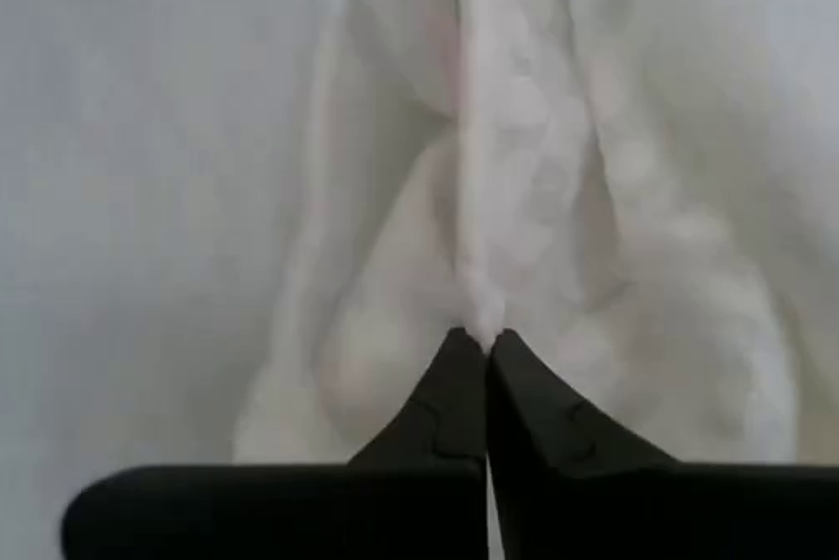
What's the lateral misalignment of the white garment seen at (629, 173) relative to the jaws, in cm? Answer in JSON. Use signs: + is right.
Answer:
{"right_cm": 4.9}
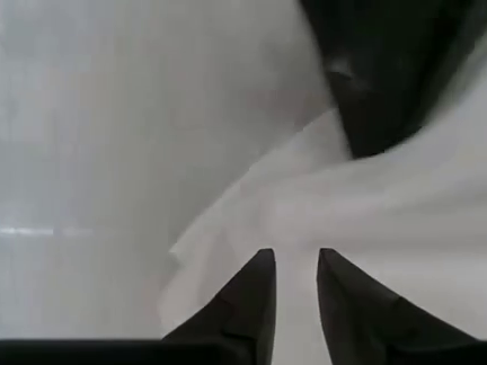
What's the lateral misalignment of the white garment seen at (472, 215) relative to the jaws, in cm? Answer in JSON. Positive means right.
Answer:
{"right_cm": 7.1}
